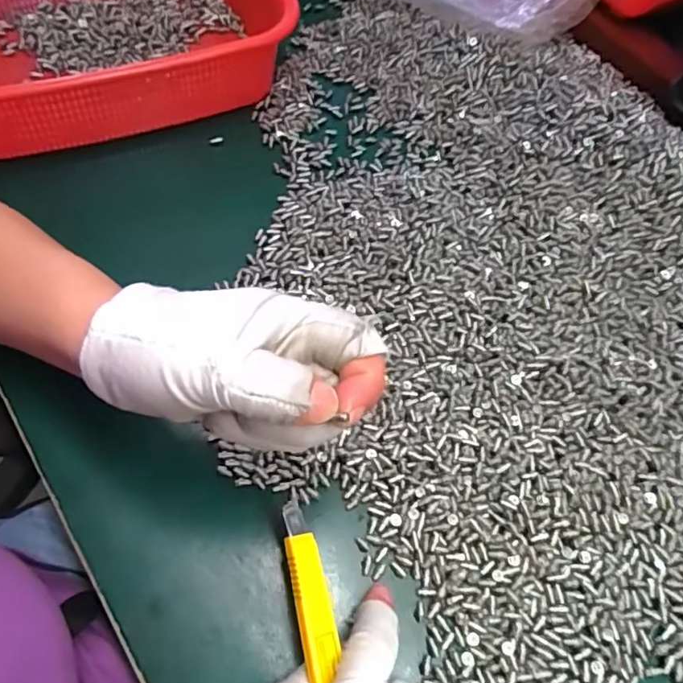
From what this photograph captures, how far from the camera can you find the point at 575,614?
30.6 centimetres

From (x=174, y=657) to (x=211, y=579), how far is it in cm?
4.0

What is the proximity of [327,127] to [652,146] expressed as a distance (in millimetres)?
248

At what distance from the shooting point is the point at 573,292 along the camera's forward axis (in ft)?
1.290

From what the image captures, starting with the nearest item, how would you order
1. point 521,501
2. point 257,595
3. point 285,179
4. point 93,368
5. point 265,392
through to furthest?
point 265,392
point 93,368
point 257,595
point 521,501
point 285,179

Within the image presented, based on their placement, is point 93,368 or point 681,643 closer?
point 93,368

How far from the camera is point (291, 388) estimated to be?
0.624 feet

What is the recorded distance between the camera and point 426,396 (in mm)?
348

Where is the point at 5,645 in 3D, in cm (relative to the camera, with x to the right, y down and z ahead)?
(-14.8, 13.3, 23.3)

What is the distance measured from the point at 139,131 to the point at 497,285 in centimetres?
30.0

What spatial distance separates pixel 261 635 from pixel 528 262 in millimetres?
297

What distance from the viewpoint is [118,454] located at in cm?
32.1

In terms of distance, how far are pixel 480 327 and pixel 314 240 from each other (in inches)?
5.21

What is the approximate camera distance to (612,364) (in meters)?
0.374

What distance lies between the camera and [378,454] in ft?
1.082

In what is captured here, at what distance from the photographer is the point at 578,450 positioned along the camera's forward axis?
0.349m

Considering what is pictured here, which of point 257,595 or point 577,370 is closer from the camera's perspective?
point 257,595

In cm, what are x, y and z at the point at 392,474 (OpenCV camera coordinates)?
(2.9, 7.8, 32.6)

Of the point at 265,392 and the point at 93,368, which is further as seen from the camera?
the point at 93,368

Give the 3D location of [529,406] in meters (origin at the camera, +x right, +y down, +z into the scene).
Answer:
(0.118, 0.042, 0.359)

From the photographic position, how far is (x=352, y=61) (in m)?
0.505

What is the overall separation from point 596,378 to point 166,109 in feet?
1.207

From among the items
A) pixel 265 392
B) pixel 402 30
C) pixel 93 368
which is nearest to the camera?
pixel 265 392
